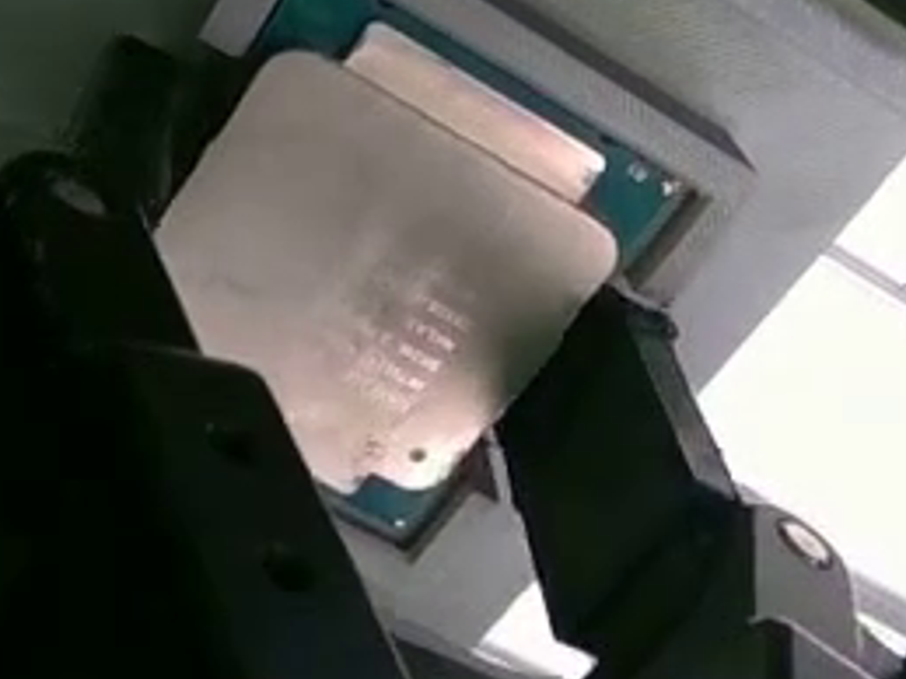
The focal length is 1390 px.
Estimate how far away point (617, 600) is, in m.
0.123
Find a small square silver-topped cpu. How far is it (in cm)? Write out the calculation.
Pixel: (358, 257)
Edge pixels: (193, 173), (519, 390)
Size in the image = √((519 - 193)² + (390 - 173)²) = 392 px
Real size ≈ 4.2 cm
Depth = focal length × real size / size in the image = 1390 × 4.2 / 392 = 14.9 cm
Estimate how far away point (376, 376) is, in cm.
14.7
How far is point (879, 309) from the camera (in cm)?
16.8
